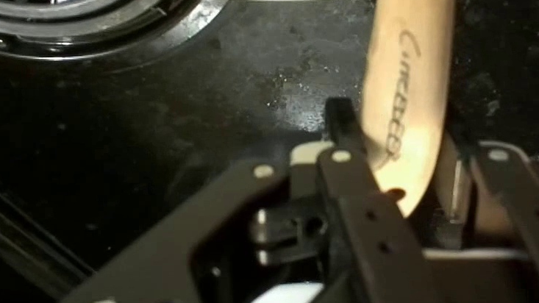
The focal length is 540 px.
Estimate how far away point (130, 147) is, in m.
0.33
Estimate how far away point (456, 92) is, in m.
0.29
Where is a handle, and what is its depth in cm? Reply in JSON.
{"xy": [411, 36], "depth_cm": 14.0}
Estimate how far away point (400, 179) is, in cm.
14.8
